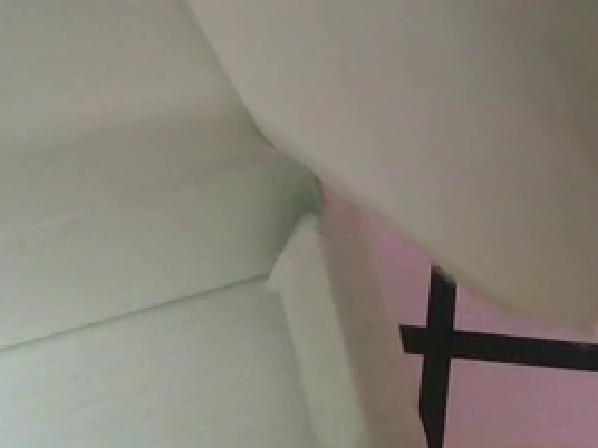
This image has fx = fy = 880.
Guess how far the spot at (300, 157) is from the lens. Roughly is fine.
~13 cm
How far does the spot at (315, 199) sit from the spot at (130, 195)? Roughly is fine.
~3 cm
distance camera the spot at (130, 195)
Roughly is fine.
~13 cm
